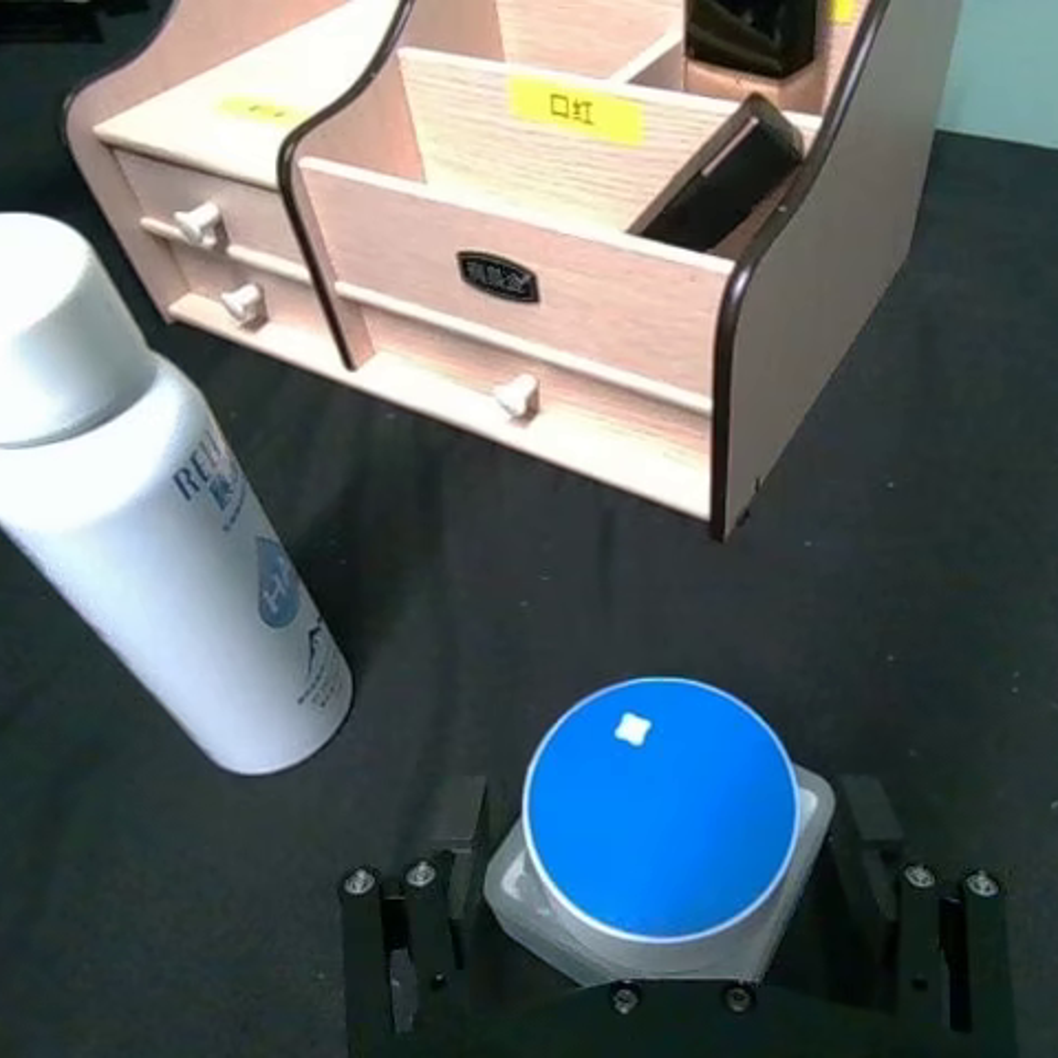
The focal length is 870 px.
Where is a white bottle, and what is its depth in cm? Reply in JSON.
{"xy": [95, 457], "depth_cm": 15.8}
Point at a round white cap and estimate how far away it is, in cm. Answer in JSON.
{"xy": [38, 353], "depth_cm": 14.2}
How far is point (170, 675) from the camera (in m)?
0.199
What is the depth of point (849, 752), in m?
0.232
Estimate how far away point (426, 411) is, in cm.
33.0
